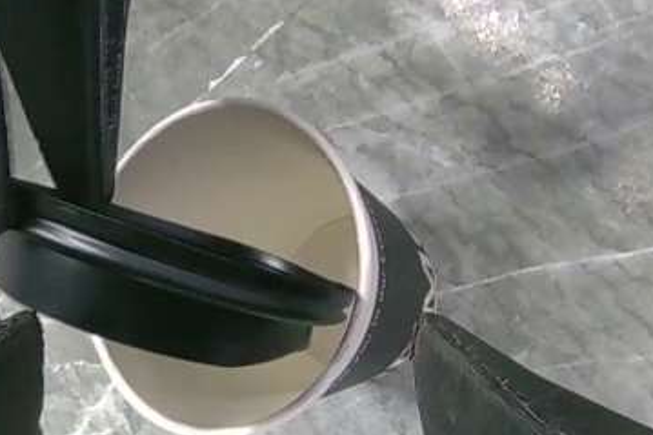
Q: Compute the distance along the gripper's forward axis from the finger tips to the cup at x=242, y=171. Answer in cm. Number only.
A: 7.7
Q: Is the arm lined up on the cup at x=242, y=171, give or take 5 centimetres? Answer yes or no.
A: yes
